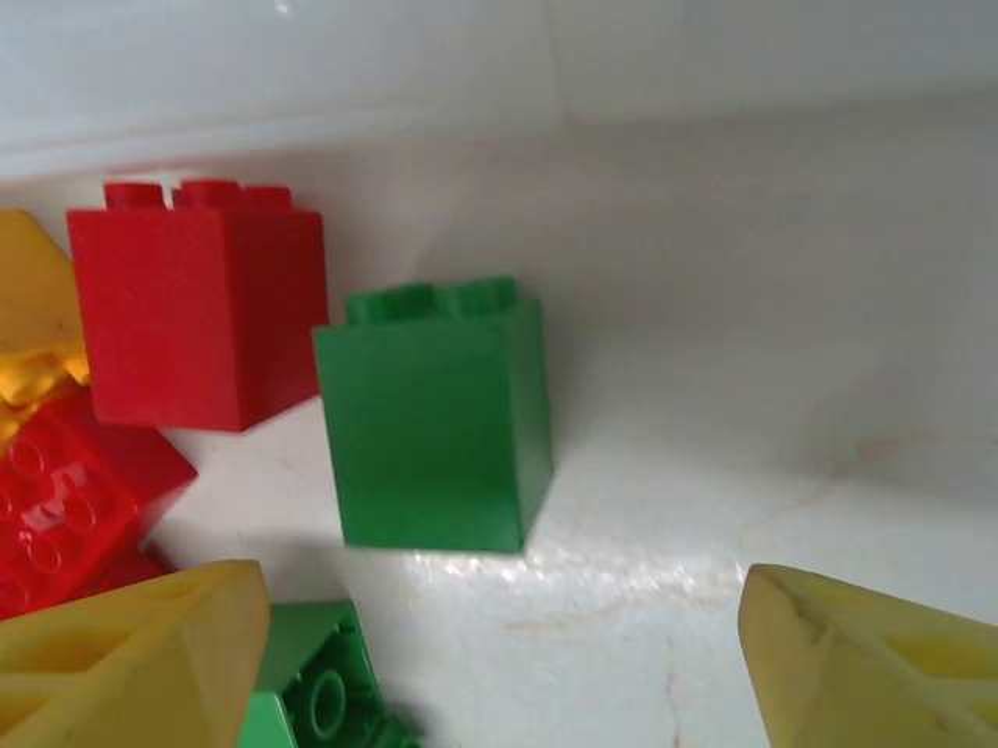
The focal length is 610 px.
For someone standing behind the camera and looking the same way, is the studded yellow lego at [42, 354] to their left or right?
Left

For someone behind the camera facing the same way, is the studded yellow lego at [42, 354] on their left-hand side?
Yes

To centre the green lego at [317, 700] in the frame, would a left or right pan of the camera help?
Left

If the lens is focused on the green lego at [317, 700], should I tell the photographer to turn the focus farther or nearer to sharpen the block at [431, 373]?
Nearer

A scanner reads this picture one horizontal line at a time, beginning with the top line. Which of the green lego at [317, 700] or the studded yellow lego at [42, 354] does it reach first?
The studded yellow lego

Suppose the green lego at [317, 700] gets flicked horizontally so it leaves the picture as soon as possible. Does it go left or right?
Left

